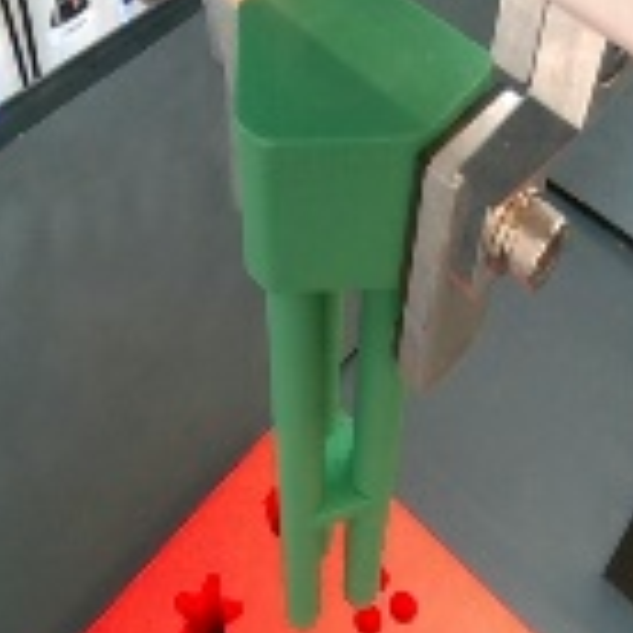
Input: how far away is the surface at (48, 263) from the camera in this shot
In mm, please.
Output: 418
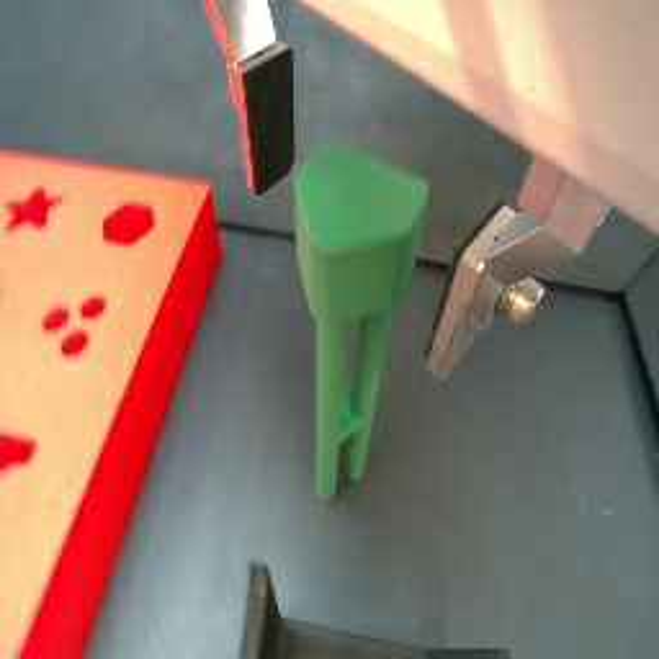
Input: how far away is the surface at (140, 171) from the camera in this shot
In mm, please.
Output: 338
